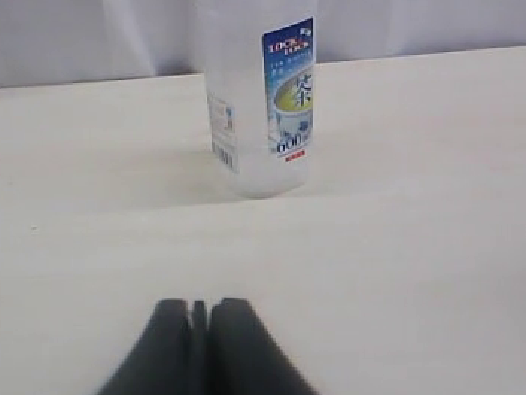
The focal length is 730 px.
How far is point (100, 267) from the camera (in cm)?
44.7
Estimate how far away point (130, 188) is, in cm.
52.1
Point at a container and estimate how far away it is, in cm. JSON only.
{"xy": [258, 51], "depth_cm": 43.6}
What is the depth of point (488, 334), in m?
0.37
